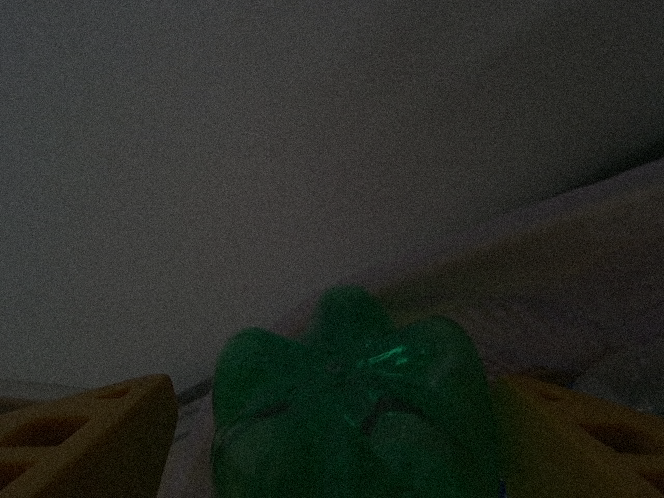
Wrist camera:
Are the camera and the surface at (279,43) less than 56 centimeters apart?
yes
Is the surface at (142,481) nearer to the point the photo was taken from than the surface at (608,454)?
no
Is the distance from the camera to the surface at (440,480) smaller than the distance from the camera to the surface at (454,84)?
yes
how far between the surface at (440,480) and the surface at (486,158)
~34.7 centimeters
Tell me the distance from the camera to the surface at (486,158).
~37.5 centimeters
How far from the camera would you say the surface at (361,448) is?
~7.7 centimeters
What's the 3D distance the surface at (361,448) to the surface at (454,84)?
~29.2 centimeters
